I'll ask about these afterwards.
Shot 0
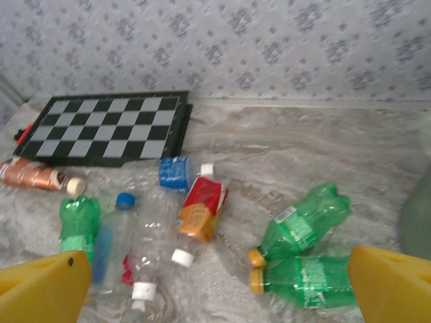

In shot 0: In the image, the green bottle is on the right.
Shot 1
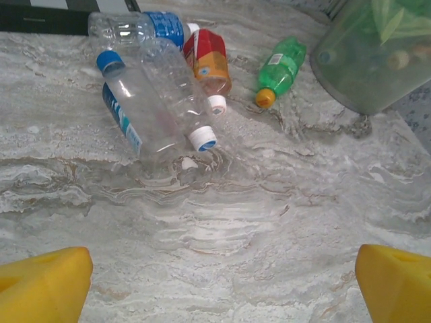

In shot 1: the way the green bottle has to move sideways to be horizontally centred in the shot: left.
